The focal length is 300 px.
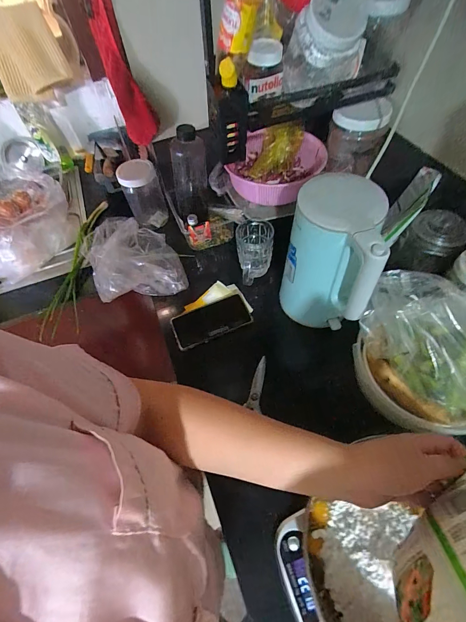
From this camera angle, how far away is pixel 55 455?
0.178 meters

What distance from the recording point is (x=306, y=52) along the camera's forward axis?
45.7 centimetres

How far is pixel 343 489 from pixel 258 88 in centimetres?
59.6

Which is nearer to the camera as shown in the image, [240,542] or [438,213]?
[438,213]

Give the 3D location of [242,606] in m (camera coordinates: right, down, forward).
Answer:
(0.030, 0.952, 0.966)

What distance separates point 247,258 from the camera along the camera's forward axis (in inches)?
24.58

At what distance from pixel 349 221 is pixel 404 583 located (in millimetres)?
395

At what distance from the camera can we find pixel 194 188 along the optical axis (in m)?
0.756

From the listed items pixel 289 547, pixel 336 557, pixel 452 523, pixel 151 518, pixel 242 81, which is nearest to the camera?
pixel 151 518

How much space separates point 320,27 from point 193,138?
0.985 feet

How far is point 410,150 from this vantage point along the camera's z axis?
56.7cm

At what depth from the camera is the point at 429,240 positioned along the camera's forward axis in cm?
53.6

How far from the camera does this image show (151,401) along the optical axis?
0.318 m

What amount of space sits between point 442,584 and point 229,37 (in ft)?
2.074

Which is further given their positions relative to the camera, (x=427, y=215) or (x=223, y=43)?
(x=427, y=215)

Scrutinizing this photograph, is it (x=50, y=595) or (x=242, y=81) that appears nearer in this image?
(x=50, y=595)

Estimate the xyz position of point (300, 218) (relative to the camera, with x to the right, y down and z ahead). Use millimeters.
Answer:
(102, -138, 450)

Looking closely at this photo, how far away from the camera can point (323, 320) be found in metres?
0.590

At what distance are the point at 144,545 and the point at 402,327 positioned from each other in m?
0.414

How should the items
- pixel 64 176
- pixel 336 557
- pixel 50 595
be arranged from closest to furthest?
1. pixel 50 595
2. pixel 336 557
3. pixel 64 176

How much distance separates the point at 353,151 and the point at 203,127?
0.330 metres

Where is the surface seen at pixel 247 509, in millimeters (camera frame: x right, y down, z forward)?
(50, 702, 1061)

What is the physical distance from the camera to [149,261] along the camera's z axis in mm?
677
